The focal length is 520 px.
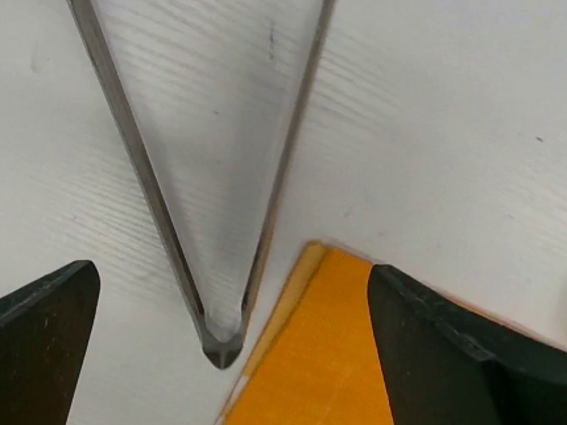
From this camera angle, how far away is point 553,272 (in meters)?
0.279

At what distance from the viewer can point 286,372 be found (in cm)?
27.8

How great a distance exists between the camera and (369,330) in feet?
0.905

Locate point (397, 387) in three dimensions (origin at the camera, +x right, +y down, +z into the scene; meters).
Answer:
(0.027, 0.042, 0.126)

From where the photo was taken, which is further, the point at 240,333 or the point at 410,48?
the point at 240,333

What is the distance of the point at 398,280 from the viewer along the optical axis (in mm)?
129

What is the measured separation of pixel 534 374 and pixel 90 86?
21.6cm

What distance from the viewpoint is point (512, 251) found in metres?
0.273

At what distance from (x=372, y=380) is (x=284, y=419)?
0.175 ft

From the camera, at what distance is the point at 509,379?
2.84 inches

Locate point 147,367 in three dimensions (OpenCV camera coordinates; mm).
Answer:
(-74, 83, 272)

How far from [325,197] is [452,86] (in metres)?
0.079

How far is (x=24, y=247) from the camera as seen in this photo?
0.248 meters

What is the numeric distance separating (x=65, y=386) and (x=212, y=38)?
0.533 ft

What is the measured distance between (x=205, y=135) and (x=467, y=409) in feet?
0.602

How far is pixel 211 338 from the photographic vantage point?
271mm

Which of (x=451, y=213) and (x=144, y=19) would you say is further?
(x=451, y=213)

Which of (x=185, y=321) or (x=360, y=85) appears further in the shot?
(x=185, y=321)

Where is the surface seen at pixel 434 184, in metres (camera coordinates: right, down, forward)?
(0.074, -0.014, 0.260)

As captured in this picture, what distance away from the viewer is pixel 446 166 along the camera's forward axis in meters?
0.258

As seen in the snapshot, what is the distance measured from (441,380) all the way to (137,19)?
0.198m
